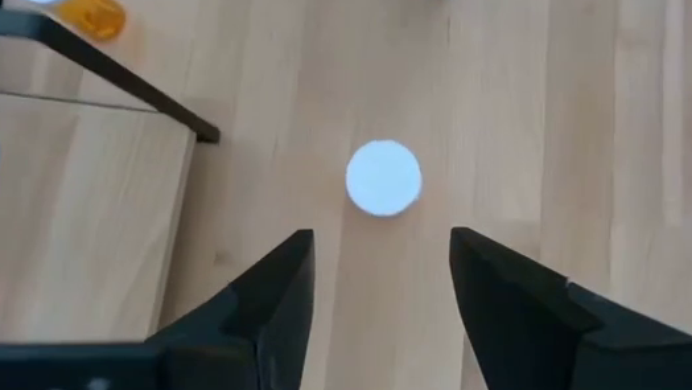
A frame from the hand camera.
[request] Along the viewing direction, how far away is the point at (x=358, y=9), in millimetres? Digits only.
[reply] 337
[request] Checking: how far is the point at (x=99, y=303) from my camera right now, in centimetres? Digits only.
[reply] 28.4
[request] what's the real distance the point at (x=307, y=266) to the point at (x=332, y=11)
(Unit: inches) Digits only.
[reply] 11.6
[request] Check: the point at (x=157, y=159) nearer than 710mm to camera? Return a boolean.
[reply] True
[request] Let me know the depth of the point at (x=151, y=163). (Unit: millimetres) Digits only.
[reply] 292
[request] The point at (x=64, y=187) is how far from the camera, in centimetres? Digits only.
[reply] 29.7
